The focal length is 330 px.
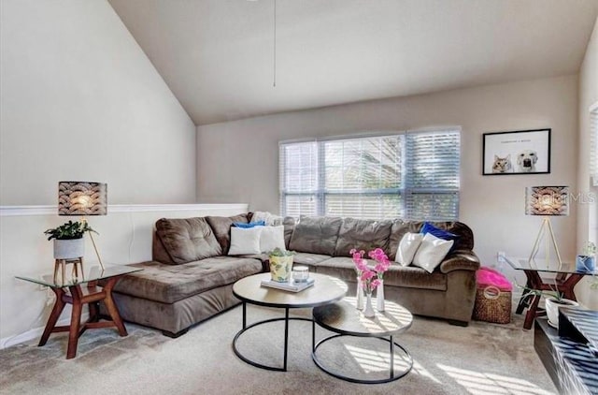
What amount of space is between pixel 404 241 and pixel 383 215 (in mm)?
992

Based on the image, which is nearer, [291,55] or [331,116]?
[291,55]

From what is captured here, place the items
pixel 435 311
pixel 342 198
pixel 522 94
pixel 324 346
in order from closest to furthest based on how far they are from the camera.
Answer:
pixel 324 346, pixel 435 311, pixel 522 94, pixel 342 198

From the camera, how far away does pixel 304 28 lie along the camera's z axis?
3699mm

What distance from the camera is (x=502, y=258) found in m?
3.83

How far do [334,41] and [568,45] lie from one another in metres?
2.32

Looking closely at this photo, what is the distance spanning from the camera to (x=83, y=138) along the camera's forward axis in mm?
4000

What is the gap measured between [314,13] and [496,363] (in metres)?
3.50

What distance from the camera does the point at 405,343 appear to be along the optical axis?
8.60ft

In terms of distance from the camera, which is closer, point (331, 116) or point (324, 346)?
point (324, 346)

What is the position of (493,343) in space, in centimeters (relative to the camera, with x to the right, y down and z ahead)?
(151, 113, 260)

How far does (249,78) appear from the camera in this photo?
4.59 meters

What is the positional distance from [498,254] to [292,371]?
9.55 feet

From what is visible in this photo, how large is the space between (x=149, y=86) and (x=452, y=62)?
4.01 meters

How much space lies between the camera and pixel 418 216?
4.27 meters

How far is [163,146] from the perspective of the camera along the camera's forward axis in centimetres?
512

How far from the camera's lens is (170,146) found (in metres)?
5.27

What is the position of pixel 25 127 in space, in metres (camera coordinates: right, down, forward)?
(-2.83, -0.72, 3.47)

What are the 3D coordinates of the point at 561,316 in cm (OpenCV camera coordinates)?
(171, 78, 219)

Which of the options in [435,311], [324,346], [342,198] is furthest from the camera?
[342,198]

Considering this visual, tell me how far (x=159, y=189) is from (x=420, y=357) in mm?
4162

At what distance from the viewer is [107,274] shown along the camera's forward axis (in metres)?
2.71

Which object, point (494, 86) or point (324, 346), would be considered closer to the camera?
point (324, 346)
